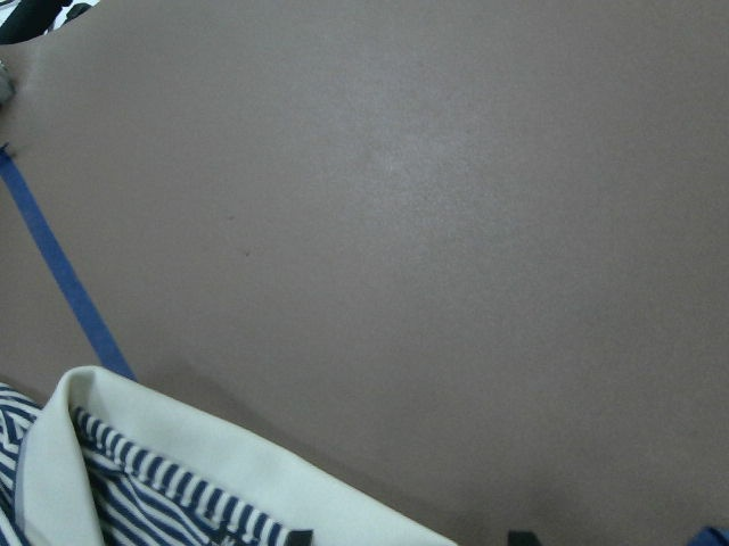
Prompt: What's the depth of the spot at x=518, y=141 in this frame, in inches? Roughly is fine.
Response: 9 in

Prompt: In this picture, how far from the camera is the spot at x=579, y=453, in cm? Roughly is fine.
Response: 17 cm

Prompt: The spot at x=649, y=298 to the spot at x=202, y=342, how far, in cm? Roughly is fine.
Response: 17 cm

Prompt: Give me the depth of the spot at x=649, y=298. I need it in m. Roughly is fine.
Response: 0.18 m

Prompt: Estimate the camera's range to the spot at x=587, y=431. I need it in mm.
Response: 174 mm

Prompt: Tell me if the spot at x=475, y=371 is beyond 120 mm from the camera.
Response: yep

